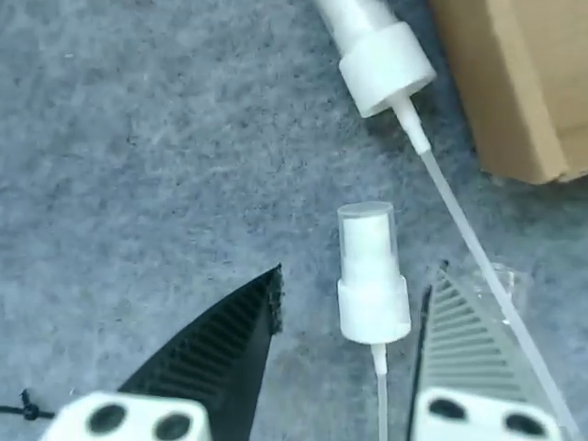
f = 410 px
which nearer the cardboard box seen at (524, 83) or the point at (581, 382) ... The cardboard box seen at (524, 83)
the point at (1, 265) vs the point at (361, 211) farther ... The point at (1, 265)
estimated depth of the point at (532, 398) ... 0.078 metres
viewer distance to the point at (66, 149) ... 0.144 metres
